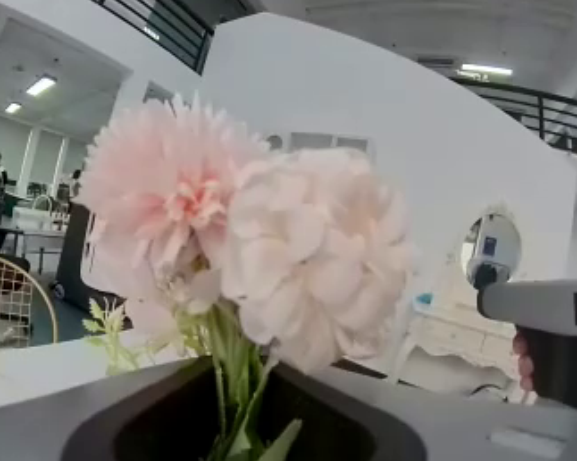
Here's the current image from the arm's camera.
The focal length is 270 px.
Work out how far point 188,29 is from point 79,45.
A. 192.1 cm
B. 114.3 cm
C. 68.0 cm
A
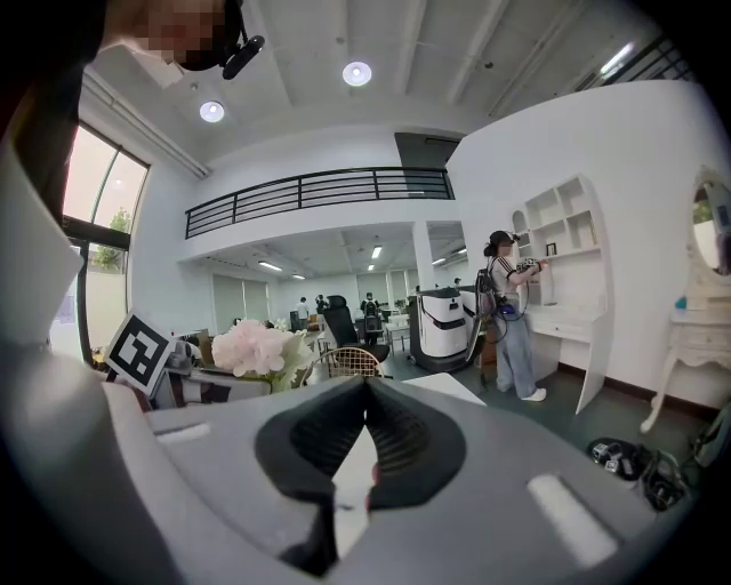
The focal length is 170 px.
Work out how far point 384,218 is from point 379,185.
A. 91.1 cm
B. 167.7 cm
A
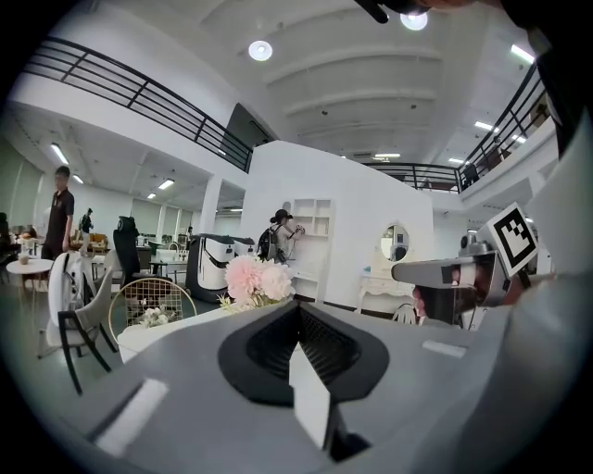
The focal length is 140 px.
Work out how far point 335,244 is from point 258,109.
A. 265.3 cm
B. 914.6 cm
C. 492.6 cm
C
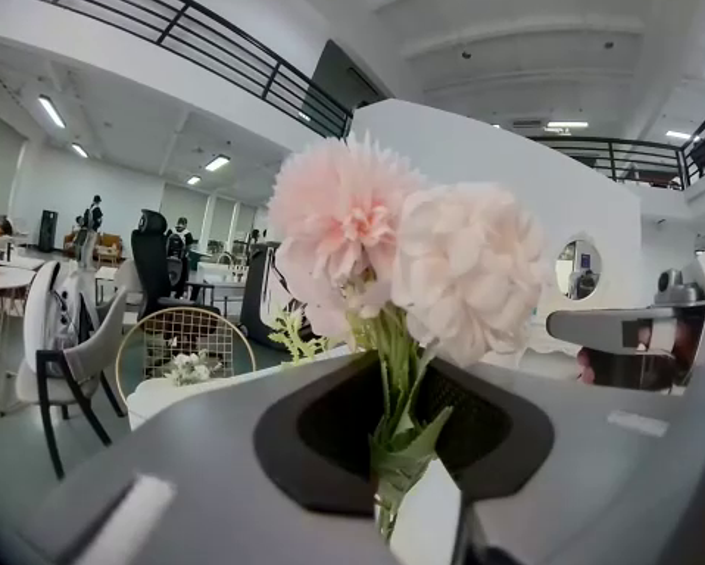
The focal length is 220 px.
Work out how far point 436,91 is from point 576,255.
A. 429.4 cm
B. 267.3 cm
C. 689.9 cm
C
